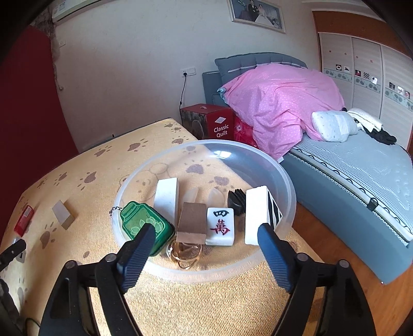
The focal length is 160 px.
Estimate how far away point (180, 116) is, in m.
1.66
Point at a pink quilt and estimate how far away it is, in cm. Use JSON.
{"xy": [279, 103], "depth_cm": 89.4}
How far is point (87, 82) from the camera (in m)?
1.00
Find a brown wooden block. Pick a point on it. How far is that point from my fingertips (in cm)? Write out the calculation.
Where the fingertips would meet: at (208, 226), depth ≈ 12.9 cm
Brown wooden block: at (192, 223), depth ≈ 15.2 cm
Forward = object depth - fingertip depth = 15.2 - 12.9 = 2.3 cm
Right of the fingertips ≈ -1.6 cm
Down from the fingertips ≈ 0.4 cm
Total distance = sqrt(forward^2 + right^2 + down^2) = sqrt(2.3^2 + (-1.6)^2 + 0.4^2) = 2.8 cm
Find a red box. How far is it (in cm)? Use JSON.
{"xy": [214, 122], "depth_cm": 129.4}
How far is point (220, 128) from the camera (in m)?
1.35
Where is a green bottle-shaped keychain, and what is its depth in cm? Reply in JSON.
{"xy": [138, 214], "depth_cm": 16.1}
